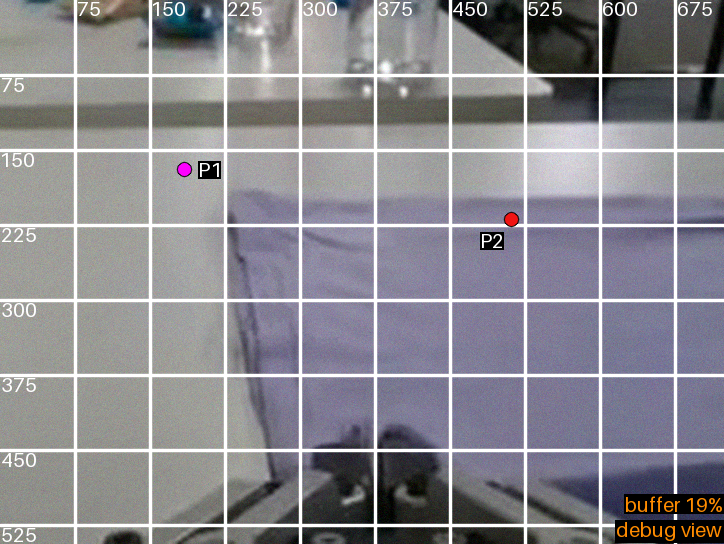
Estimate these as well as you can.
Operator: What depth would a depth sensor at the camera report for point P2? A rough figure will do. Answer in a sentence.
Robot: I'd estimate 43 centimeters.
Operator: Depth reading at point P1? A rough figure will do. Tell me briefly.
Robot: About 47 centimeters.
